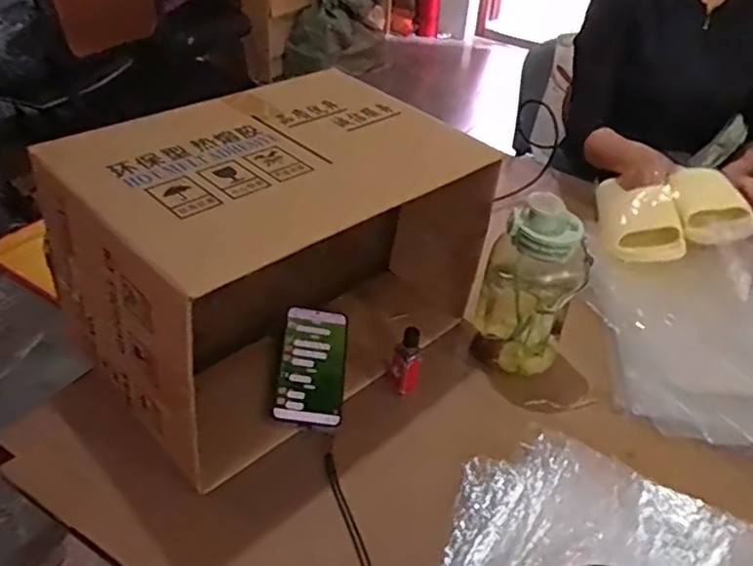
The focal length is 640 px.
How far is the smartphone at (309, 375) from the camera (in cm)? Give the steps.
Edges: (317, 309), (305, 425)
True size across the view ≈ 13.2 cm
Size in pixels = √((317 − 305)² + (425 − 309)²) = 117 px
Depth = focal length × true size / size in pixels = 640 × 13.2 / 117 = 72.2 cm
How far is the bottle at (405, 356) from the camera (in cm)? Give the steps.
Edges: (412, 326), (400, 395)
True size across the view ≈ 7.9 cm
Size in pixels = √((412 − 400)² + (395 − 326)²) = 70 px
Depth = focal length × true size / size in pixels = 640 × 7.9 / 70 = 72.2 cm
